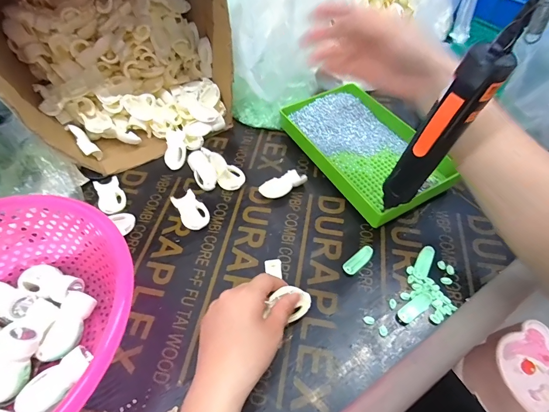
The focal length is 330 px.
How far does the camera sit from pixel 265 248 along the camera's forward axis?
0.411 metres

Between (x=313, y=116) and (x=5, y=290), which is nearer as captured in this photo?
(x=5, y=290)

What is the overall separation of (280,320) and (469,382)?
85.7cm

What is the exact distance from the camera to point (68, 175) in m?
0.442

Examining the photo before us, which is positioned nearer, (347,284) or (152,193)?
(347,284)

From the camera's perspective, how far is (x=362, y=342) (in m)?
0.340

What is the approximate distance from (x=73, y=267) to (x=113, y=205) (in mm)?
94

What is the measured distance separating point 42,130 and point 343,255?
0.406 meters

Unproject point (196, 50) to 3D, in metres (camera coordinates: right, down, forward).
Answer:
(-0.132, -0.262, 0.548)

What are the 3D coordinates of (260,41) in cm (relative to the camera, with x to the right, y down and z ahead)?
(-1.9, -22.9, 45.2)

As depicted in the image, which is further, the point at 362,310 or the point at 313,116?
the point at 313,116

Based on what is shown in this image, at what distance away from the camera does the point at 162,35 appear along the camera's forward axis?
20.50 inches

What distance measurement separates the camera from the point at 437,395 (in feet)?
1.387

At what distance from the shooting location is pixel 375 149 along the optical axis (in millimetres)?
490

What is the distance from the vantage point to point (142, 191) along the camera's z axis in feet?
1.540

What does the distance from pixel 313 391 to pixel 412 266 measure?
7.14 inches

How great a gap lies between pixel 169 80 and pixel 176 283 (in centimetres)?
34.2

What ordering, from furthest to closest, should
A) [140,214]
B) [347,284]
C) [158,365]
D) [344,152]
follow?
[344,152] > [140,214] > [347,284] > [158,365]

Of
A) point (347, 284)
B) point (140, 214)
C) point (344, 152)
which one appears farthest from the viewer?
point (344, 152)

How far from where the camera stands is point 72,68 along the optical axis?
0.477 meters

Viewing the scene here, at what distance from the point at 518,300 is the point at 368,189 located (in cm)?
20.8

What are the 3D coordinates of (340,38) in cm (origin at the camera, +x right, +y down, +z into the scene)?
(7.1, -18.0, 35.0)

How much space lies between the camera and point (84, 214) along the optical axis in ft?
1.090
